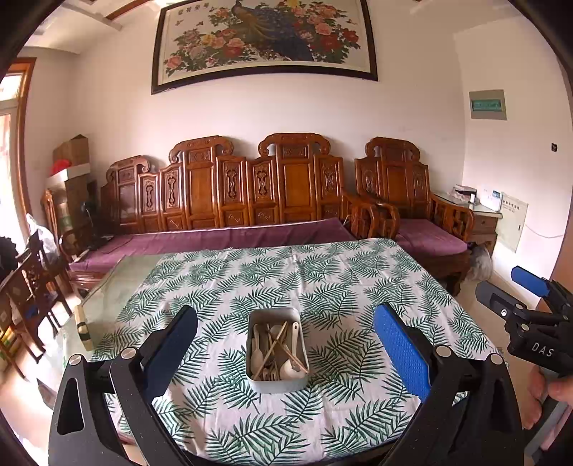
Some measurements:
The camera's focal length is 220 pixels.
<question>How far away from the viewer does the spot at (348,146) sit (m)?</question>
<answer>Roughly 1.52m from the viewpoint.</answer>
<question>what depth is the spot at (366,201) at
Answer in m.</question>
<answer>That's 1.17m.</answer>
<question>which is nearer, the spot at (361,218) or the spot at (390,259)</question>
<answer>The spot at (390,259).</answer>
